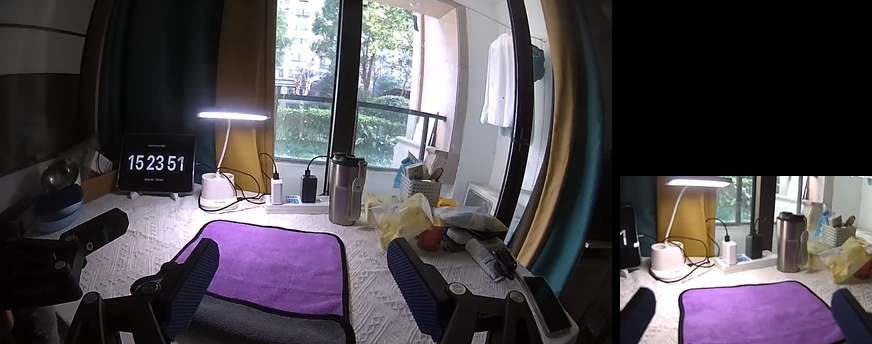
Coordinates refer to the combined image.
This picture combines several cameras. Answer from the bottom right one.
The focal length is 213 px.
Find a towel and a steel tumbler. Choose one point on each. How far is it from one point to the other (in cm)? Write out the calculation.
Towel: at (757, 322), depth: about 36.0 cm
Steel tumbler: at (790, 242), depth: about 56.7 cm
Gap in the image plane: about 17.0 cm
Depth gap = 56.7 - 36.0 = 20.7 cm
Total distance = sqrt(gap in the image plane^2 + depth gap^2) = sqrt(17.0^2 + 20.7^2) = 26.8 cm
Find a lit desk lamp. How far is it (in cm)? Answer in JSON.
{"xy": [671, 256], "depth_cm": 54.1}
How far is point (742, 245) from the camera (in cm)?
76.6
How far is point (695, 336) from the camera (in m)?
0.311
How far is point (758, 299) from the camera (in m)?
0.438
